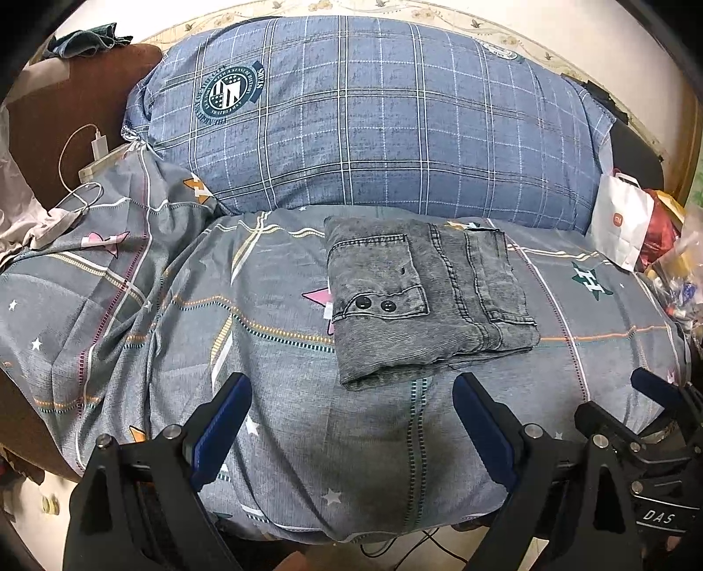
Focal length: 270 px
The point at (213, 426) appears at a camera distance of 73 millimetres.
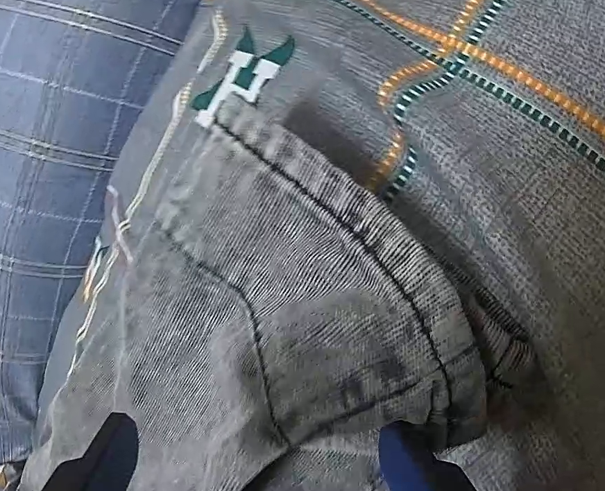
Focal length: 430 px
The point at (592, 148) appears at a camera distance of 101 millimetres.
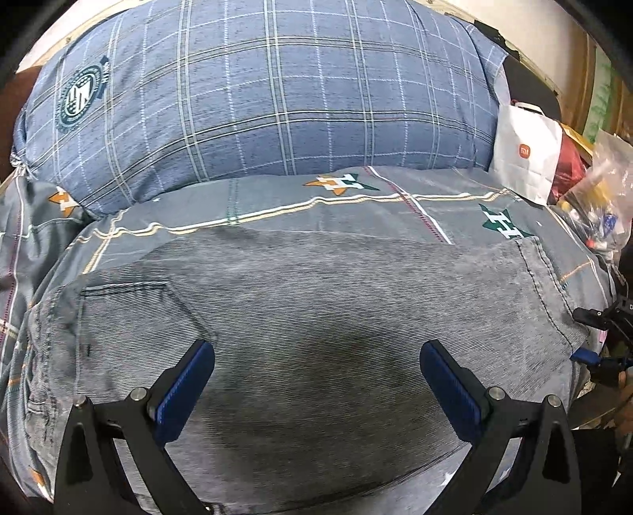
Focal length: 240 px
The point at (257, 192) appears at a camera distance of 345 millimetres.
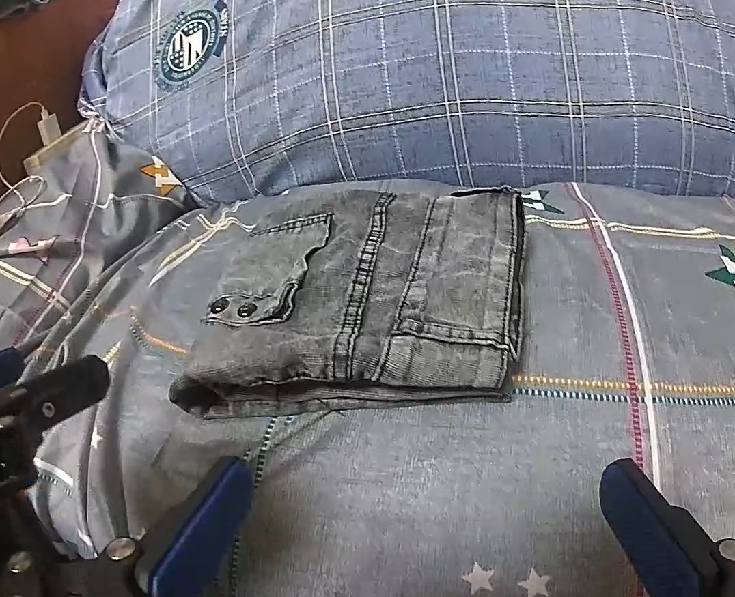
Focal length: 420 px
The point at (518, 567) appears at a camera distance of 168 millimetres.
